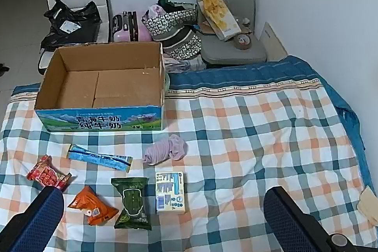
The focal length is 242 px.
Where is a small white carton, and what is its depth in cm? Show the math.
Location: (170, 192)
Endpoints: (155, 192), (184, 191)
Apparent size = sqrt((184 - 155)^2 + (192 - 191)^2) = 29 px
Physical size ≈ 6.3 cm
Depth = focal length * physical size / apparent size = 242 * 6.3 / 29 = 52.6 cm
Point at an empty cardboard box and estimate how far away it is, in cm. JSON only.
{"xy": [103, 88], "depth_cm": 72.8}
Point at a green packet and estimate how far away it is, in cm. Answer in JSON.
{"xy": [132, 203], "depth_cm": 49.1}
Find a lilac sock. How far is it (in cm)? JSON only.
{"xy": [166, 149], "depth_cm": 58.4}
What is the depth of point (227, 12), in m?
1.314
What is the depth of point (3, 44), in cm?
208.8
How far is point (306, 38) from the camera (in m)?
0.930
